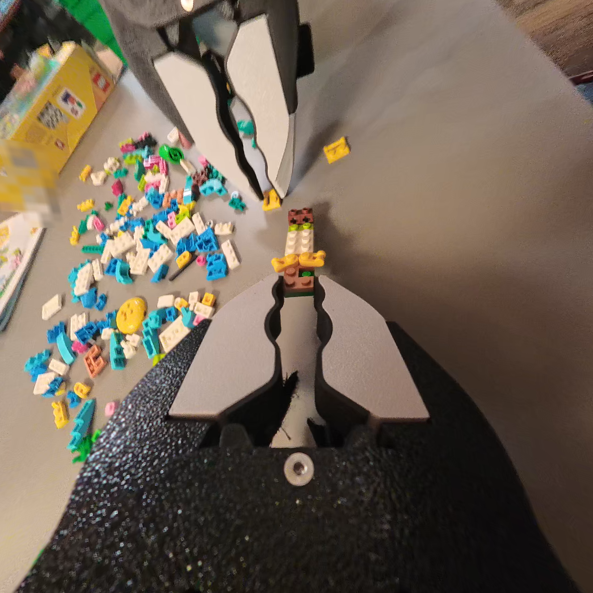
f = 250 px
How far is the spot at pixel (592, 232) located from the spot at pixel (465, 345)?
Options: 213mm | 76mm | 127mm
76mm
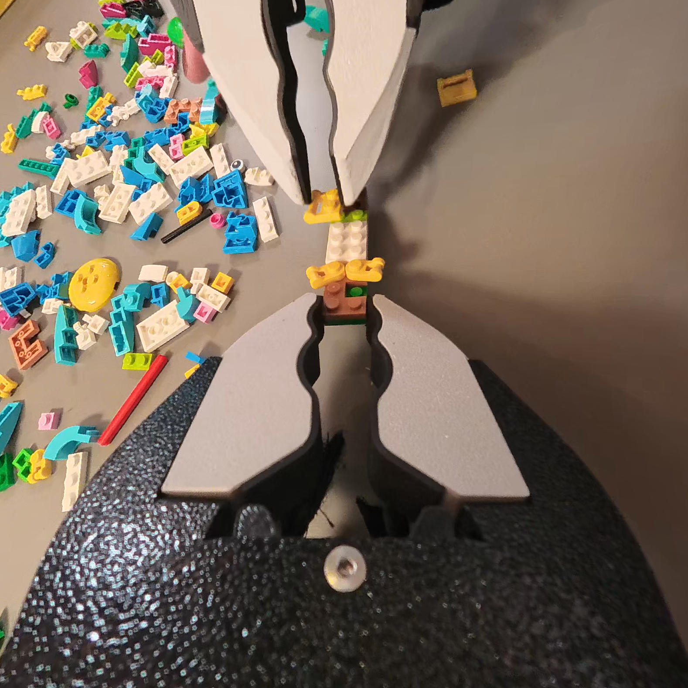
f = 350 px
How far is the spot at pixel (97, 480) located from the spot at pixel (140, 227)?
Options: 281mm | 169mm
169mm
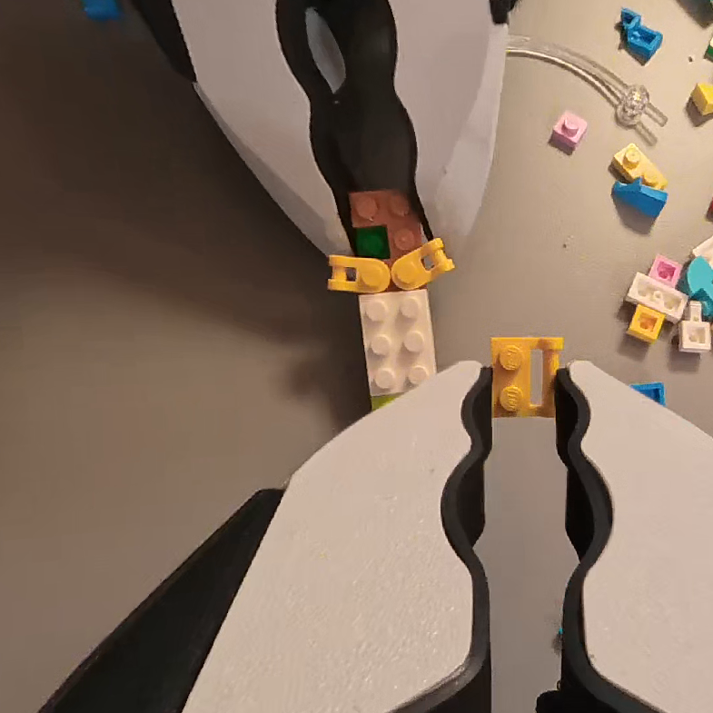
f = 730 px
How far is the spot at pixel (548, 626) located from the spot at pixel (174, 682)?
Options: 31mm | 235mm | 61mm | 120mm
120mm
